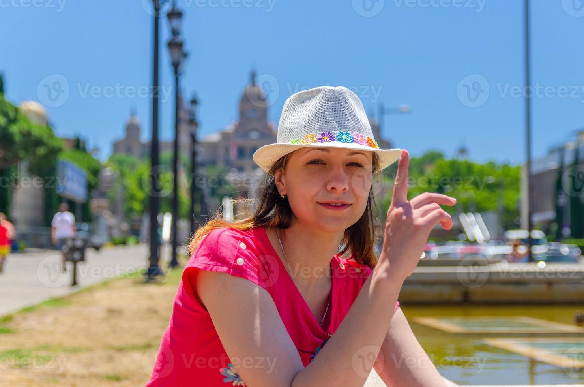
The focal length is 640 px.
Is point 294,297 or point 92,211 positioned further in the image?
point 92,211

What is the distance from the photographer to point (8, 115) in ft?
108

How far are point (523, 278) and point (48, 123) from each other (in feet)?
149

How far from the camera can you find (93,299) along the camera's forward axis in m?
9.19

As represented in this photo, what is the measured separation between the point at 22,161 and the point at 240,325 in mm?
43881

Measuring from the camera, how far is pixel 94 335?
6.18m

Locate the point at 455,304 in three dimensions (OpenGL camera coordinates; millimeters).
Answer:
(2649, -1799, -10445)

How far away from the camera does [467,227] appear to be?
52375mm

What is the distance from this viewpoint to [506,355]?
5707 mm

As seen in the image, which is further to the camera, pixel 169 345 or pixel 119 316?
pixel 119 316

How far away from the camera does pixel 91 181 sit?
5794 cm

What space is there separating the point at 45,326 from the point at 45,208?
4292 centimetres

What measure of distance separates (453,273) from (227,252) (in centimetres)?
907

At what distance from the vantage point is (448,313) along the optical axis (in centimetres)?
925

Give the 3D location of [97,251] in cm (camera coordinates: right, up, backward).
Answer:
(-1005, -299, -3334)

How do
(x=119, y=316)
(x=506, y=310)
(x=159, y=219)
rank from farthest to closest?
1. (x=159, y=219)
2. (x=506, y=310)
3. (x=119, y=316)

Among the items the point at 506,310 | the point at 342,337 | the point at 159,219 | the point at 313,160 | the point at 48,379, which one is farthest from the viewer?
the point at 159,219

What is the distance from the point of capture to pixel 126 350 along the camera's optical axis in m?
5.41

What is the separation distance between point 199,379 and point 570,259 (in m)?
21.9

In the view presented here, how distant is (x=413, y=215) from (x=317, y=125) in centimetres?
43

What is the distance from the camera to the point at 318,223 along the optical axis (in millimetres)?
1854

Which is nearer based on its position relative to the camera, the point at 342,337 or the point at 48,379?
the point at 342,337

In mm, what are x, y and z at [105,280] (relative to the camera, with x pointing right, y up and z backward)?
(-3655, -1702, -12617)
